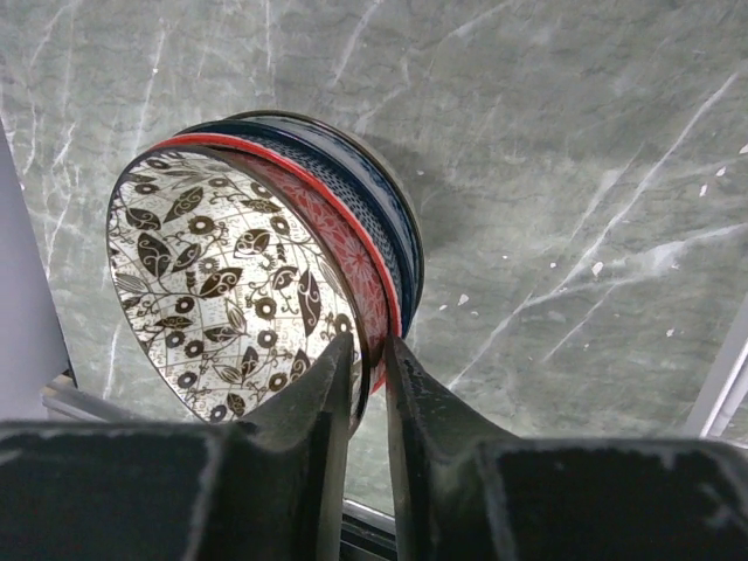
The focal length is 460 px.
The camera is 22 cm above the table.
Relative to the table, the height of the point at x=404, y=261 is 8 cm.
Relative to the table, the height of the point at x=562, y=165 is 0 cm.
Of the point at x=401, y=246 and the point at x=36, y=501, the point at x=36, y=501 is higher.
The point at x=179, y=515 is 20 cm above the table.
